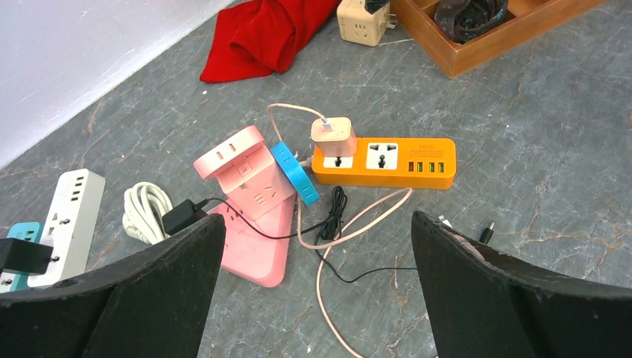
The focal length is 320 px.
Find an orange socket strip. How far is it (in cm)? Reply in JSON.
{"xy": [402, 162], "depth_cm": 35.4}
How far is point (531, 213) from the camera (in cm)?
33.3
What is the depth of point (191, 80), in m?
0.526
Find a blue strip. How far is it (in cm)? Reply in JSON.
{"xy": [294, 173], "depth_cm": 30.4}
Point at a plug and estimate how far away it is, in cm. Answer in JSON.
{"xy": [333, 136], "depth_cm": 33.5}
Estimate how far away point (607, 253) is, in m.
0.304
